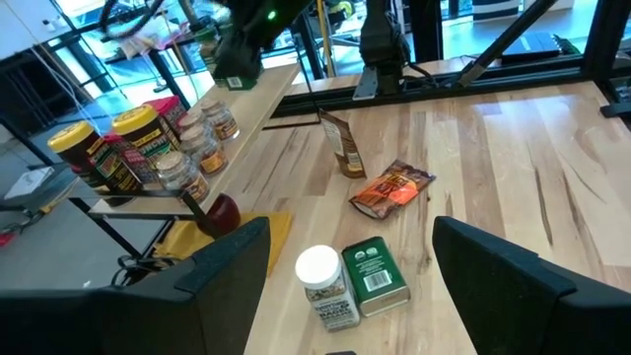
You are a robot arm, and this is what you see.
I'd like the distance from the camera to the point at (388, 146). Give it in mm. 600 mm
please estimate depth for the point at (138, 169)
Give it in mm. 424 mm
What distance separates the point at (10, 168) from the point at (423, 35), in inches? 154.1 in
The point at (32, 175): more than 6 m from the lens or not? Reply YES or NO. NO
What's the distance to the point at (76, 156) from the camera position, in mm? 375 mm
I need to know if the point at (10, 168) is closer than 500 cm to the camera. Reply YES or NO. YES
